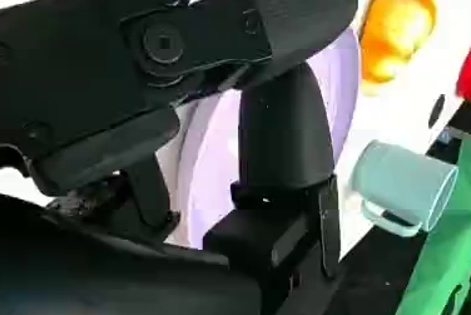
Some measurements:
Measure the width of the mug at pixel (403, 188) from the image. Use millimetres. ~114mm
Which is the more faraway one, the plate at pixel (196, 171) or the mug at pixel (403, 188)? The mug
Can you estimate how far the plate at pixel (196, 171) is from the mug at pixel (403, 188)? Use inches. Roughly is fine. ~12in
